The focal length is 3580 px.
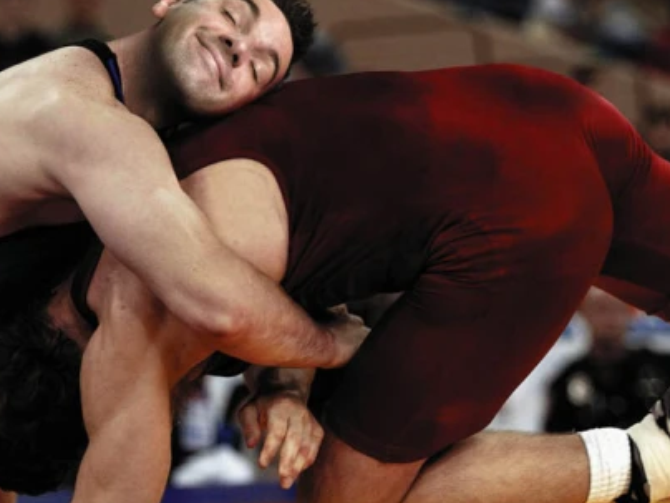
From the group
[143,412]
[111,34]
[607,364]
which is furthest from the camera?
[111,34]

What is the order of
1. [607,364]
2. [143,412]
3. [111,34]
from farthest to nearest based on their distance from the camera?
[111,34] → [607,364] → [143,412]

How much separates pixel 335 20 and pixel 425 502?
47.3 feet

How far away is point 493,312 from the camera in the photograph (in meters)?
5.09

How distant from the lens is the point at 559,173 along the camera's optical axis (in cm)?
509

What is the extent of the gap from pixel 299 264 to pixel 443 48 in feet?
46.8

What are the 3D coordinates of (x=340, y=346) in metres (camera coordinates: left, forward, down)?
(-0.01, 5.17, 0.14)

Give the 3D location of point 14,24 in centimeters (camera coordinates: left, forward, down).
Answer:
(122, 1354, -86)

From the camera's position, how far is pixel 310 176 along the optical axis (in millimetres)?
5008

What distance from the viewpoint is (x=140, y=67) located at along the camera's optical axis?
18.1 feet

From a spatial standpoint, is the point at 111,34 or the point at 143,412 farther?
the point at 111,34

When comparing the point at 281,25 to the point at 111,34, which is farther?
the point at 111,34

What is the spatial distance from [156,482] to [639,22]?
16.7m

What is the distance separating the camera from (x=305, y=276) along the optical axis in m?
5.17

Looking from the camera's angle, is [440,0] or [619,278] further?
[440,0]

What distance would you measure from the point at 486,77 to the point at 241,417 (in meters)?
0.62

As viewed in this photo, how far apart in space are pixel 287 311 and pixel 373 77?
0.51m

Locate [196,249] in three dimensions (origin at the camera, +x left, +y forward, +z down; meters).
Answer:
(0.18, 4.71, 0.00)

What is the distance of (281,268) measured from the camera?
508 centimetres

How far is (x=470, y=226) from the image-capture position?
5027 millimetres

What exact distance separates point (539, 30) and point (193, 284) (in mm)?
15057

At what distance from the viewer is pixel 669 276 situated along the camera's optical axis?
548 centimetres

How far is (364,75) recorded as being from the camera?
17.4 feet
